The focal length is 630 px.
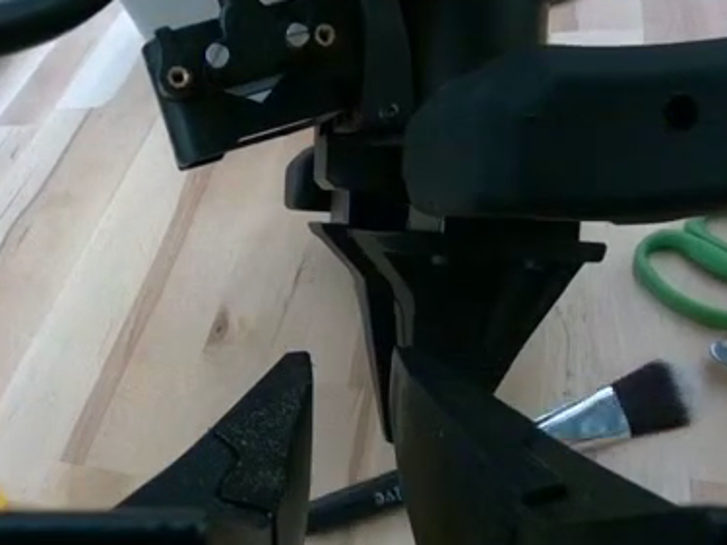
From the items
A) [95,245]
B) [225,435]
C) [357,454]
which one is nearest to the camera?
[225,435]

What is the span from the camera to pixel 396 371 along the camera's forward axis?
98 millimetres

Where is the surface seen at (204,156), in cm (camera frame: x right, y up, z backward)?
(-3.8, 2.8, -14.8)

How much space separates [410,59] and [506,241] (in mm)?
51

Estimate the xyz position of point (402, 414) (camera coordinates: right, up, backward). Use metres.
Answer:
(0.006, -0.021, -0.095)

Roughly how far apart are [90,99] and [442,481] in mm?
392

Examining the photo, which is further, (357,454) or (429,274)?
(357,454)

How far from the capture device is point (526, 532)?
0.06 m

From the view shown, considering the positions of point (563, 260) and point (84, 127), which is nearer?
point (563, 260)

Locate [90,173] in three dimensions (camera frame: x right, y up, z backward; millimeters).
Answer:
(-158, 57, -347)

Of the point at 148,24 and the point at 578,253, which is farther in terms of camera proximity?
the point at 148,24

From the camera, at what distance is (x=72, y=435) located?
24.3 centimetres

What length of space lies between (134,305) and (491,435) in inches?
9.36

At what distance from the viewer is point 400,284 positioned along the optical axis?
0.16m

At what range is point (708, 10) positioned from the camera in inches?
13.18

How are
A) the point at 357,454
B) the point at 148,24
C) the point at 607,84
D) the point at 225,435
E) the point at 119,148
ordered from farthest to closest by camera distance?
the point at 148,24
the point at 119,148
the point at 357,454
the point at 607,84
the point at 225,435

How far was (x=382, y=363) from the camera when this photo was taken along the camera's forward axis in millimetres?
209

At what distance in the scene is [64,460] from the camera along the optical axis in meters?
0.24

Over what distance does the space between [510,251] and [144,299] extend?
18.8 centimetres

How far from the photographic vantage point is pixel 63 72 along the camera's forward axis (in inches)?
16.68

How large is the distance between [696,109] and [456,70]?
6.9 cm

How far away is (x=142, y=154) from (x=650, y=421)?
28.2 centimetres

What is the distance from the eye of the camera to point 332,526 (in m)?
0.20
